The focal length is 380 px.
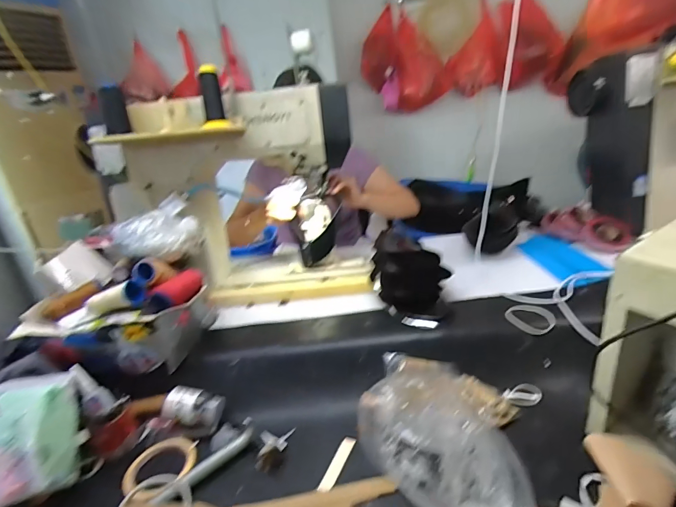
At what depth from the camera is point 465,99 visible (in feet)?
6.97

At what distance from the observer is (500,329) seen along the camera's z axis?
0.69 meters

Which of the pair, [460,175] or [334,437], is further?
[460,175]

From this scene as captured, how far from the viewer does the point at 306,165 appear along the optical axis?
84.5cm

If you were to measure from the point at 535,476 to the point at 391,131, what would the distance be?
1944 mm

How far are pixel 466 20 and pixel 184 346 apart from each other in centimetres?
224.8

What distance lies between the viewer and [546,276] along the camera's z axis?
2.604 ft

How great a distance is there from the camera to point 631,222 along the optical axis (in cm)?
91.1

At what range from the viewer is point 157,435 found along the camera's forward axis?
24.30 inches

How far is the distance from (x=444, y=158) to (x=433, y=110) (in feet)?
0.91

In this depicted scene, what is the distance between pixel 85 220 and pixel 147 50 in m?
1.48

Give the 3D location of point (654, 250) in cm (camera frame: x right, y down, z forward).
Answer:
(37.8, -0.3, 44.9)

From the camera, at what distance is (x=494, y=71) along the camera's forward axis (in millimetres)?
2107

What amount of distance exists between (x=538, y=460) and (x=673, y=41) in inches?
36.91

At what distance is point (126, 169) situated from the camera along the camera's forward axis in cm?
82.9

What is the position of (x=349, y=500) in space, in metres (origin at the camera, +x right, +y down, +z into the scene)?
(0.015, 0.319, 0.487)

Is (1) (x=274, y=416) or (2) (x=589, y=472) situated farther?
(1) (x=274, y=416)

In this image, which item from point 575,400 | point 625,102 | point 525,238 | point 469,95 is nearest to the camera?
point 575,400

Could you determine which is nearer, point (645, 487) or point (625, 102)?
point (645, 487)

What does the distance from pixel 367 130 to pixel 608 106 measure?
4.530ft

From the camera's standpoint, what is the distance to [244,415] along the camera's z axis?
2.100 feet

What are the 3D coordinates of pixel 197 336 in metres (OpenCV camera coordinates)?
(-0.269, 0.159, 0.722)

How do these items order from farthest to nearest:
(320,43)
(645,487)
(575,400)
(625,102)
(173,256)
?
(320,43)
(625,102)
(173,256)
(575,400)
(645,487)
